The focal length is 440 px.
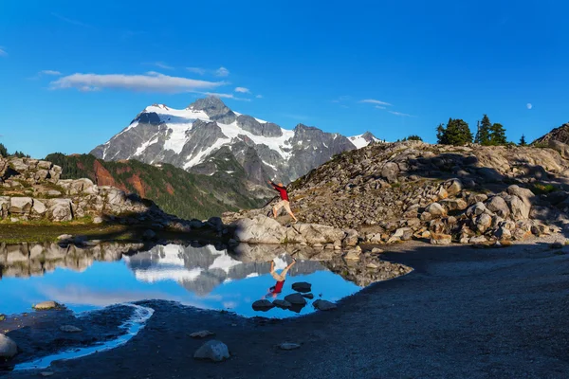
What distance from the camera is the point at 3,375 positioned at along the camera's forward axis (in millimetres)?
14180

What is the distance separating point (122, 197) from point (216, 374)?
208ft

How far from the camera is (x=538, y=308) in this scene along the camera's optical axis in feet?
62.1

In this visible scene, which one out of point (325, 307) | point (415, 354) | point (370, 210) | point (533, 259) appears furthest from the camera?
point (370, 210)

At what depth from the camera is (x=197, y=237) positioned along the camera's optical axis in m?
63.6

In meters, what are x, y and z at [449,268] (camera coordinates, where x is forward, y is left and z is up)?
(35.56, -13.31, -6.37)

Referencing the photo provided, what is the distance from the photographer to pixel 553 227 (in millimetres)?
51562

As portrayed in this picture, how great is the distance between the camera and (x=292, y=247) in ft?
178

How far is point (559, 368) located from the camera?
12.8 m

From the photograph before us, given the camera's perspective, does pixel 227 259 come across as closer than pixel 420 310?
No

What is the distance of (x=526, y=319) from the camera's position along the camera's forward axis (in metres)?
17.7

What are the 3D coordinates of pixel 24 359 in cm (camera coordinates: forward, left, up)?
(1584, 933, -610)

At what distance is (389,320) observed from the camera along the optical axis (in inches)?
832

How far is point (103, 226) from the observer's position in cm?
6309

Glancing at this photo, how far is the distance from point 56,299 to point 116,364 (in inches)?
487

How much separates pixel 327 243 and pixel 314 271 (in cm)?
1827

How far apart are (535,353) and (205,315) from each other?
50.0 feet

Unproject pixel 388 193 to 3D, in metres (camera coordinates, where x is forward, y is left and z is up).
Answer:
(69.25, -16.27, -0.67)

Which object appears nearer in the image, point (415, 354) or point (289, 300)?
point (415, 354)

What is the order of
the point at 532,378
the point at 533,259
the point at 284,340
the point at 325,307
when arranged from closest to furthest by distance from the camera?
the point at 532,378 < the point at 284,340 < the point at 325,307 < the point at 533,259

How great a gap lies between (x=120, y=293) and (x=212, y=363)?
14763 mm

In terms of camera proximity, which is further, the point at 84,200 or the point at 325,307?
the point at 84,200

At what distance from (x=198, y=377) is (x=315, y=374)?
12.5 ft
